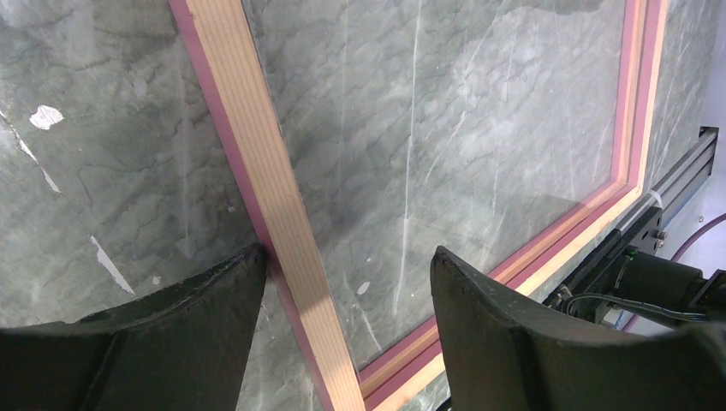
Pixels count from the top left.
> Please determine how far apart the spot at pixel column 257, row 78 and the spot at pixel column 567, row 34 are. (Unit: centimeters) Leave out the unit.
22.2
> Find the real distance, not the image one, between the spot at pixel column 28, row 72 and the spot at pixel column 237, row 92. (Unit: centimeters) Leave out the unit.
5.4
> The spot at pixel column 567, row 34 or the spot at pixel column 28, row 72: which one is nearer the camera?
spot at pixel column 28, row 72
> please estimate depth for the spot at pixel column 165, row 148
(Unit: centimeters) Leave out the unit.
12.3
> How far is the spot at pixel column 237, row 92 from where the picture was taken? (Unit: centimeters) Leave out the unit.
11.4
> Could you estimate how far the spot at pixel column 300, row 332 is from the camera? (Unit: centimeters) Leave out the unit.
16.1
> Depth estimate for the spot at pixel column 257, row 78, please. (Unit: centimeters) Leave out the unit.
11.6
